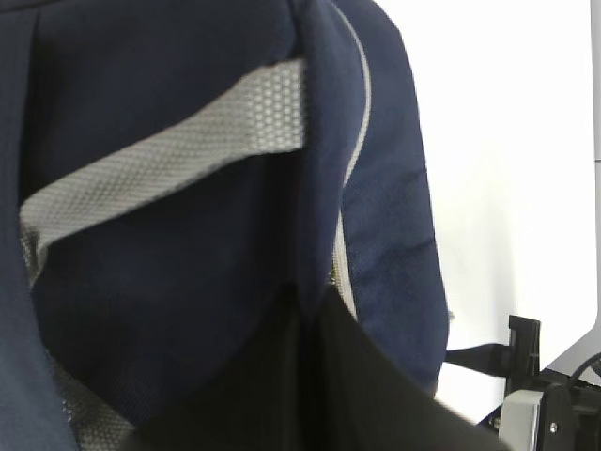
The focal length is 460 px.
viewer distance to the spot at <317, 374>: 9 cm
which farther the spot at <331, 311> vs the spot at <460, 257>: The spot at <460, 257>
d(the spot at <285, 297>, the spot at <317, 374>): 2 cm
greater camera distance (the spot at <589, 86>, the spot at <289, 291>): The spot at <589, 86>
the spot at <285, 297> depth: 11 cm
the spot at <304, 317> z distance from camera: 10 cm
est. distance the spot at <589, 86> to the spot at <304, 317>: 78 cm
